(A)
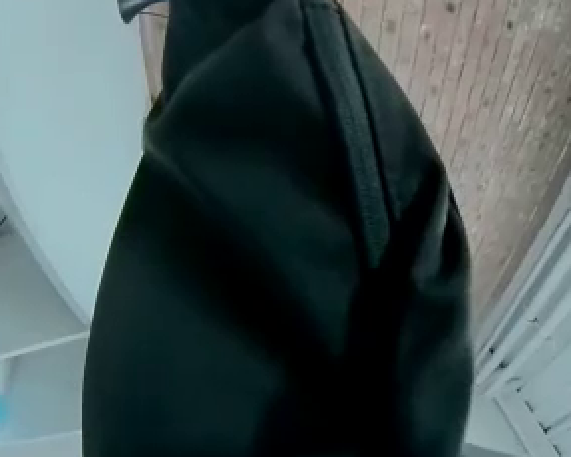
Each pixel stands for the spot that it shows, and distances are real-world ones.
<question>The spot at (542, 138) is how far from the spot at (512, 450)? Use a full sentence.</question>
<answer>The Euclidean distance from the spot at (512, 450) to the spot at (542, 138) measures 2.6 meters.</answer>
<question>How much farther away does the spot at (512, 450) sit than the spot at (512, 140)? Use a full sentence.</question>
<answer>Depth-wise, the spot at (512, 450) exceeds the spot at (512, 140) by 0.6 meters.</answer>
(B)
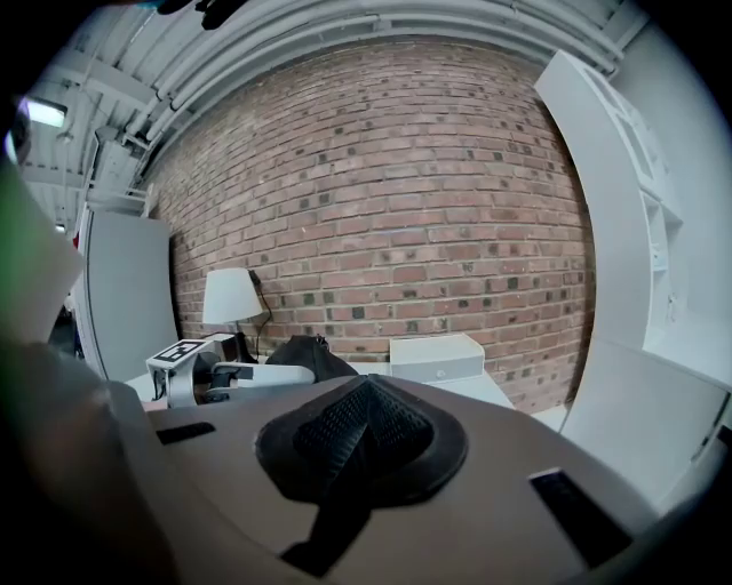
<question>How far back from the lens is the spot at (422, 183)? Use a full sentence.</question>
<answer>The distance between the lens and the spot at (422, 183) is 0.5 meters.</answer>
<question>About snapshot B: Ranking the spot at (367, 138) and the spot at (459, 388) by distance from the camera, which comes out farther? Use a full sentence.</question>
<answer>Comparing how far the spot at (367, 138) and the spot at (459, 388) are from the camera, the farther is the spot at (367, 138).</answer>
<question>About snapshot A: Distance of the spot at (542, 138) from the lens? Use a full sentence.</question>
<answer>Judging by eye, the spot at (542, 138) is 1.0 meters from the camera.</answer>
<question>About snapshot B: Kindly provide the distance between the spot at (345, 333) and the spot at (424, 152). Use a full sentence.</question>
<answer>The vector from the spot at (345, 333) to the spot at (424, 152) has a length of 0.7 meters.</answer>
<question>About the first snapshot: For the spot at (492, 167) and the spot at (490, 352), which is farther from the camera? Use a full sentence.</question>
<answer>When the spot at (492, 167) and the spot at (490, 352) are compared by camera distance, the farther is the spot at (490, 352).</answer>
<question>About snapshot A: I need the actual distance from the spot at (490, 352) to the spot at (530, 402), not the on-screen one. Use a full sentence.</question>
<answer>The spot at (530, 402) lies at a distance from the spot at (490, 352) of about 0.8 meters.</answer>
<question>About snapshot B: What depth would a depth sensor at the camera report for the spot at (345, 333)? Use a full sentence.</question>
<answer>Along the camera's viewing axis, the spot at (345, 333) is 0.6 meters out.</answer>
